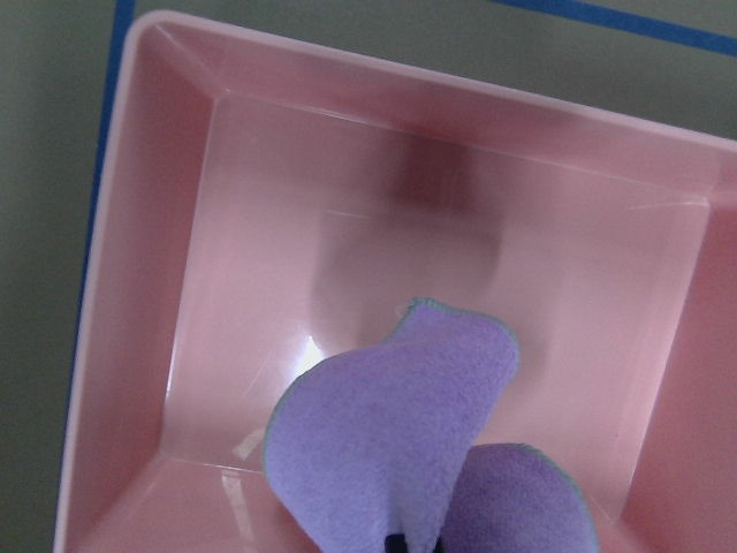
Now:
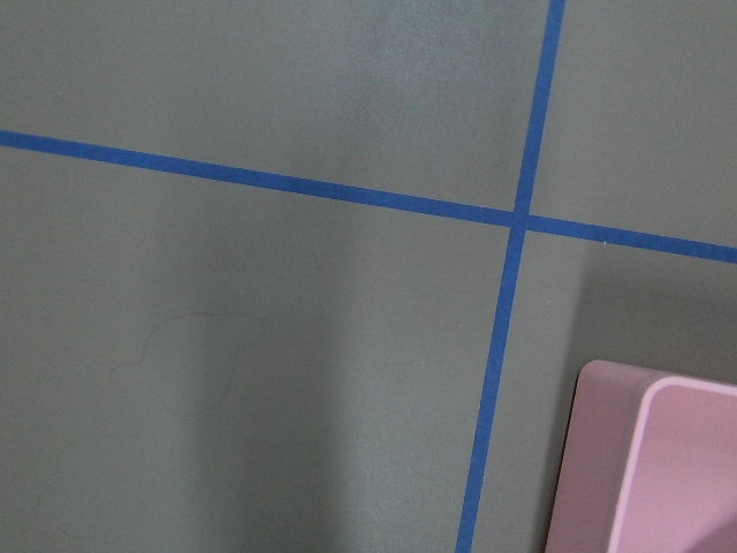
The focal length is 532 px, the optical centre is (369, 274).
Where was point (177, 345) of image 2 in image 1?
out of view
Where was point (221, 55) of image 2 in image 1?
out of view
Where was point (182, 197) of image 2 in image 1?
out of view
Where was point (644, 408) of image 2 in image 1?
[125, 55]
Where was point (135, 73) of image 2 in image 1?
out of view
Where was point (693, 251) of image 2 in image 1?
out of view
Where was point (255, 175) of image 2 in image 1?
out of view
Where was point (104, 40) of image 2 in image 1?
out of view
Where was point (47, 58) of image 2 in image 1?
out of view
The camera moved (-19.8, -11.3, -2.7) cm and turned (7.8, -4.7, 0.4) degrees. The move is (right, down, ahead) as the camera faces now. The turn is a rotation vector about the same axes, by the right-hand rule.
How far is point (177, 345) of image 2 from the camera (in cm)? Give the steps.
In image 1: out of view, so can't triangulate
Depth ≈ 35.0 cm
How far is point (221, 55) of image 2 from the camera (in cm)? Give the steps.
In image 1: out of view, so can't triangulate
Depth ≈ 34.5 cm
